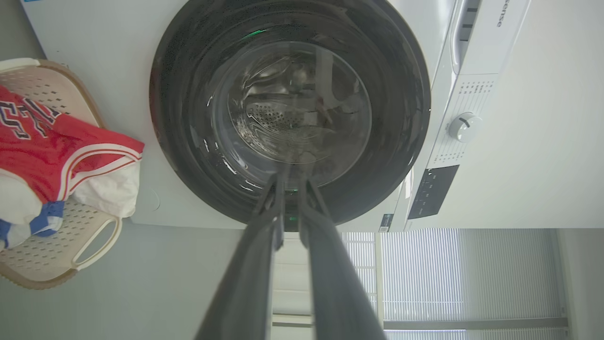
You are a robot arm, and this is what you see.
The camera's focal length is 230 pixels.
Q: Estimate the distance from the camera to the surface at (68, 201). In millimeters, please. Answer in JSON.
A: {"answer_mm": 450}
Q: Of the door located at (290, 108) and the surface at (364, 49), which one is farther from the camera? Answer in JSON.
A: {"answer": "door located at (290, 108)"}
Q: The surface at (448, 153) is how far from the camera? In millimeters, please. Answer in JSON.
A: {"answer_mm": 491}
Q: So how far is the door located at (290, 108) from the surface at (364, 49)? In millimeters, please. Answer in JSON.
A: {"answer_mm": 190}
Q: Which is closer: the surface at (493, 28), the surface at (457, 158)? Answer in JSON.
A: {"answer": "surface at (493, 28)"}
